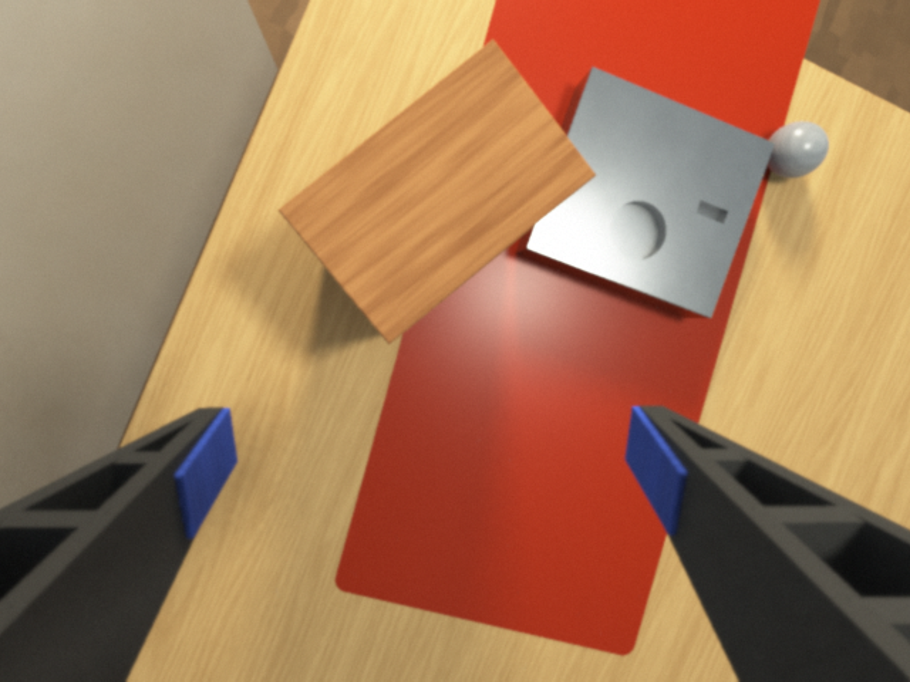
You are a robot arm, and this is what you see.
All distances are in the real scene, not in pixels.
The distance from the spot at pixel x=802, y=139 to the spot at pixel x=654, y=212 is 0.124 m.
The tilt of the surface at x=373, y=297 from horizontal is 0°.
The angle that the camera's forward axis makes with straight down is 7°.
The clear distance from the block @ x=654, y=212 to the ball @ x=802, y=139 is 0.008 m.
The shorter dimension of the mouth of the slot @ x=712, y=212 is 0.010 m.
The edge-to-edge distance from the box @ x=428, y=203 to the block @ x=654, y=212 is 0.011 m.
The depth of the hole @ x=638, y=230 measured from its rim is 0.012 m.
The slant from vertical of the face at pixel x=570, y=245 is 90°.
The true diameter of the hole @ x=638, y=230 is 0.044 m.
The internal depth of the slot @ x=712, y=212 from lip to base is 0.009 m.
